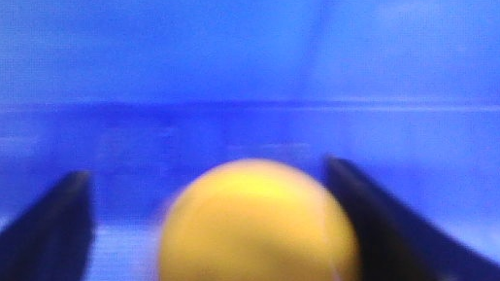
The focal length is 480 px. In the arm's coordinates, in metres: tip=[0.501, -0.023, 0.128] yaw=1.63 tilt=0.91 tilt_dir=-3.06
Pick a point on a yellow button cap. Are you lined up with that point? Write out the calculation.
Yellow button cap: at (254, 237)
Where the gripper would land if lowered vertically: (210, 202)
Gap right in the picture: about 0.009 m
Gap up in the picture: about -0.014 m
Picture right, in the arm's axes = (cos(yaw), sin(yaw)) = (cos(1.63), sin(1.63)) = (-0.059, 0.998)
Picture up, in the arm's axes = (-sin(yaw), cos(yaw)) = (-0.998, -0.059)
Move = gap right * picture right + gap up * picture up = 0.009 * (-0.059, 0.998) + (-0.014) * (-0.998, -0.059) = (0.013, 0.010) m
New position = tip + move = (0.501, -0.023) + (0.013, 0.010) = (0.514, -0.013) m
Distance to move = sqrt(0.013^2 + 0.010^2) = 0.016 m
Lined up (within 0.02 m)? 0.016 < 0.02, so yes
